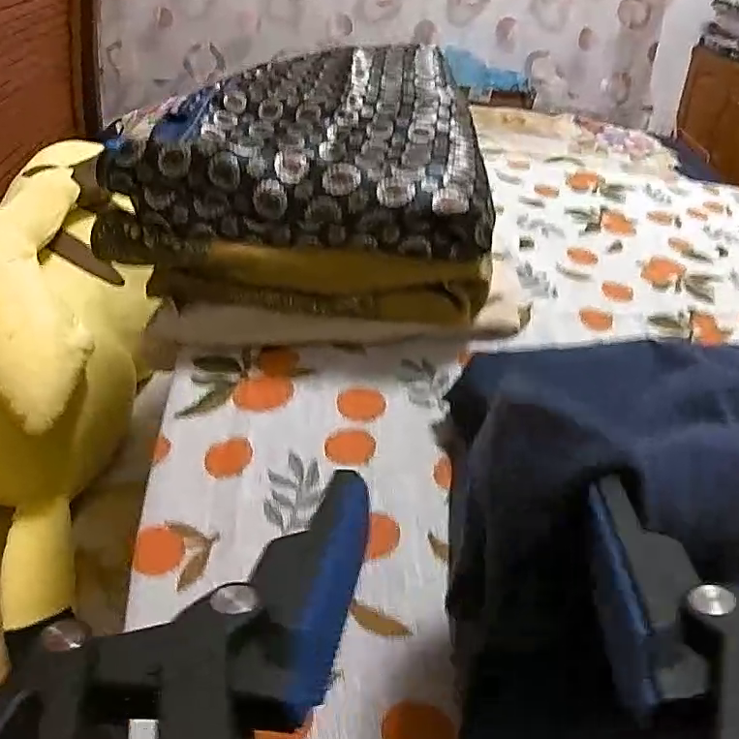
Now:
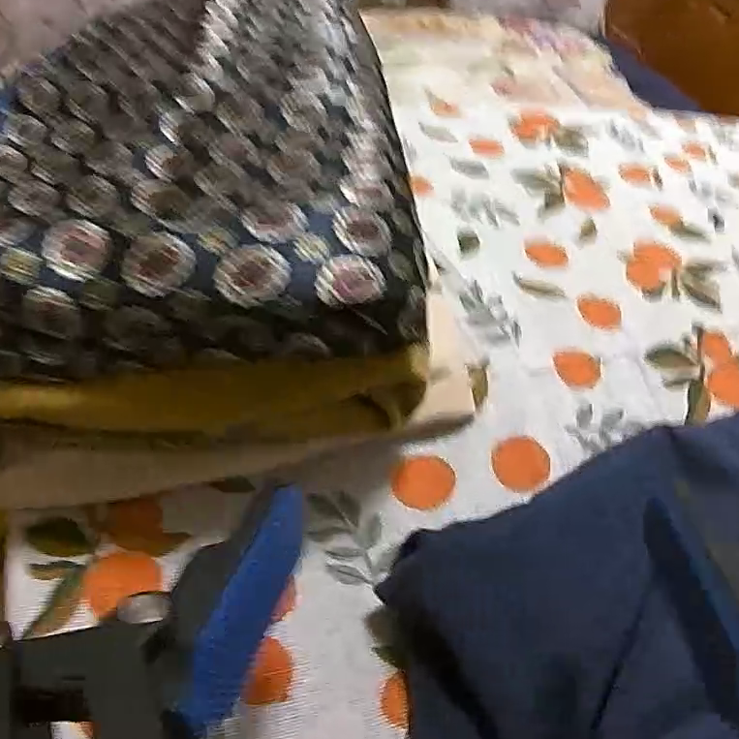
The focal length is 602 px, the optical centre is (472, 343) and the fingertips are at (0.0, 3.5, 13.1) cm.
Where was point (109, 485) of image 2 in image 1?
[264, 333]
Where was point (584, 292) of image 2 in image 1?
[607, 280]
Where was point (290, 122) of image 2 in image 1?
[411, 138]
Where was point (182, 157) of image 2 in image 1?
[340, 147]
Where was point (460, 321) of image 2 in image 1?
[515, 281]
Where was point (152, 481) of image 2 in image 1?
[295, 334]
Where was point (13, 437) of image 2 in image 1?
[199, 295]
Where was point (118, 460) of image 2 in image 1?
[273, 317]
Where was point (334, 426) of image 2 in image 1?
[425, 313]
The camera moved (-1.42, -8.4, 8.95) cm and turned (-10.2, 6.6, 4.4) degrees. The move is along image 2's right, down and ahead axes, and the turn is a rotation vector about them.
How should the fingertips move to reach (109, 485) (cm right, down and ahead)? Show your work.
Match in image 1: (264, 333)
Lens distortion: too large to triangulate
Depth by eye ≈ 15.3 cm
Right of the camera ≈ -10.9 cm
Down from the camera ≈ 4.3 cm
Offset = (right, down, depth) - fingertips = (-10.9, 4.3, 15.3) - (0.0, 3.5, 13.1) = (-10.9, 0.8, 2.2) cm
Would the fingertips close on that exact spot? no
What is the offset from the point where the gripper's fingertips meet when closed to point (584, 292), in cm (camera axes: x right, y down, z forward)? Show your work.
Match in image 1: (607, 280)
Lens distortion: small
Without the rotation = (607, 280) rotated by (10.2, -6.6, -4.4) degrees = (530, 163)
Disparity in y = 163 - 292 = -129 px
Pixels from centre = 163 - 343 = -180 px
Depth = (focal length * move down - pixels from centre * move ahead) / disparity = (602 * (-8.4) - (-180) * 8.95) / (-129) = (-5056.8 - (-1611)) / (-129) = -3445.8 / (-129) = 26.7 cm
Right of the camera = (x - centre x) * depth / focal length = (584 - 472) * 26.7 / 602 = 5.0 cm
Down from the camera = (y - centre y) * depth / focal length = (292 - 343) * 26.7 / 602 = -2.3 cm
Offset = (right, down, depth) - fingertips = (5.0, -2.3, 26.7) - (0.0, 3.5, 13.1) = (5.0, -5.8, 13.6) cm
Would the fingertips close on that exact spot? no
